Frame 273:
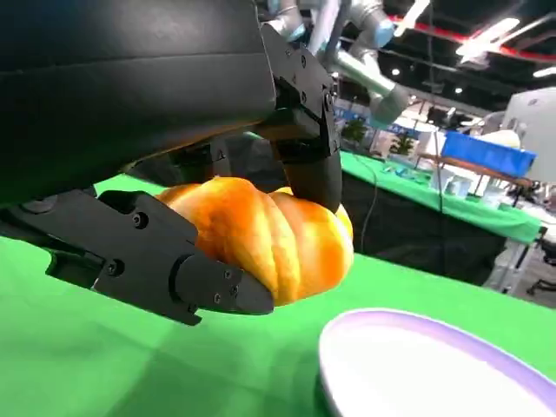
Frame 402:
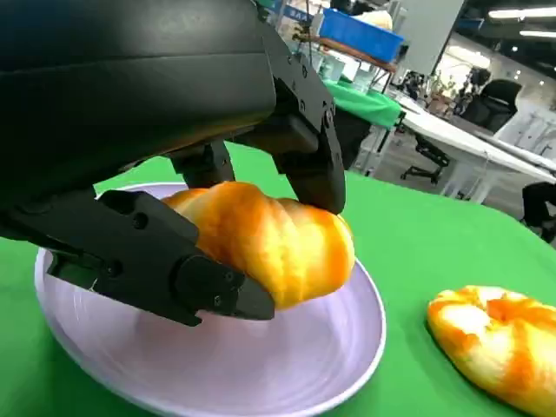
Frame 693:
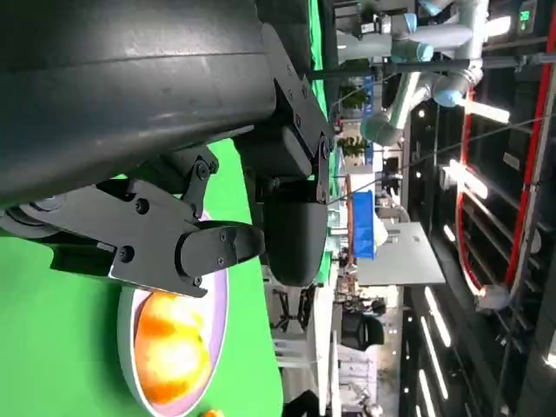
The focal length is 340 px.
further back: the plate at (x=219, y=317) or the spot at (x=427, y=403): The spot at (x=427, y=403).
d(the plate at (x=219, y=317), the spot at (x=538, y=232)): 4988 mm.
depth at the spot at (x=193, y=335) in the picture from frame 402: 179 mm.
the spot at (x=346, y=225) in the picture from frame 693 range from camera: 1229 mm.
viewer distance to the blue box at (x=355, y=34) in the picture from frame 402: 957 mm.
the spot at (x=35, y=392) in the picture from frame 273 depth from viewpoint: 166 mm.
